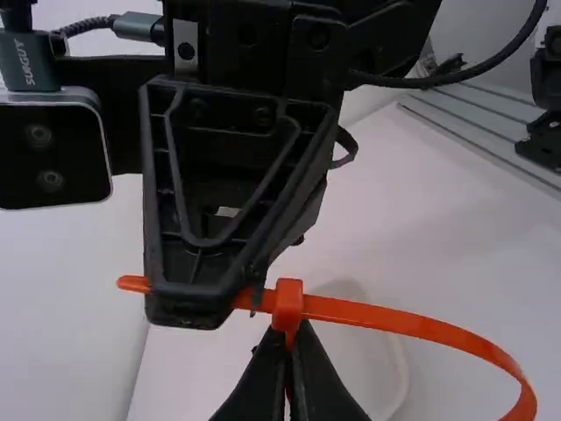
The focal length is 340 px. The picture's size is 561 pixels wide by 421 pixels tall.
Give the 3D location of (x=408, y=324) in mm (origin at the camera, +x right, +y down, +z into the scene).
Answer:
(32, 29, 90)

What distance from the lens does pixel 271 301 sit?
86mm

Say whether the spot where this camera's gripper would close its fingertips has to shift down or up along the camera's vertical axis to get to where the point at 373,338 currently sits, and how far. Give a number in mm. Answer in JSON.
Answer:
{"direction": "down", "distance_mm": 113}

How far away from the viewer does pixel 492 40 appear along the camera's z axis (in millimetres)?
751

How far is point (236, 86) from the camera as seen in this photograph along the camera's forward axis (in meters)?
0.12

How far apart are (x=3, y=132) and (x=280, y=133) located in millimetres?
101

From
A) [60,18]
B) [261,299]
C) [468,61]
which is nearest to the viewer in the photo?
[261,299]

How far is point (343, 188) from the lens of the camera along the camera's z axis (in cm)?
68.3

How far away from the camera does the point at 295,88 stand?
0.11 meters

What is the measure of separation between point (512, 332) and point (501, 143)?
11.86 inches

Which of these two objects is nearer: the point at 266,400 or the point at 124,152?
the point at 266,400

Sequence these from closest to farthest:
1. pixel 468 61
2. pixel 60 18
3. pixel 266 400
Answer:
pixel 266 400
pixel 60 18
pixel 468 61

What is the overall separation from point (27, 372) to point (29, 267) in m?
0.15

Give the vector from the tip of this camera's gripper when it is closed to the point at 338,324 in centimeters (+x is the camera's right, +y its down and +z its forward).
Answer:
(6.5, 10.8, 34.5)

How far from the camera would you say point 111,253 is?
0.68 meters

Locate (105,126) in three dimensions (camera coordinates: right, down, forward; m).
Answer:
(-0.075, -0.036, 0.139)

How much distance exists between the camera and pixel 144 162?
0.276ft

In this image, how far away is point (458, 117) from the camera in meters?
0.62

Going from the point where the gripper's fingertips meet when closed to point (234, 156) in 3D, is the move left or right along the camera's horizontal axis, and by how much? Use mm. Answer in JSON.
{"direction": "left", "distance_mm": 18}

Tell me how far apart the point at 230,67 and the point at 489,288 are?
1.259 ft

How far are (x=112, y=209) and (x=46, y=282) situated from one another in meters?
0.27

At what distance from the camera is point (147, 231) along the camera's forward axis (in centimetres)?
7.0

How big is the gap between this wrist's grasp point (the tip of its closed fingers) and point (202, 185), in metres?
0.06

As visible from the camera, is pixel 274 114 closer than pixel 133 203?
Yes

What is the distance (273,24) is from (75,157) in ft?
0.30

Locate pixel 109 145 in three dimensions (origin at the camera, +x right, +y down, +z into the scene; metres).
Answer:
(-0.078, -0.030, 0.148)
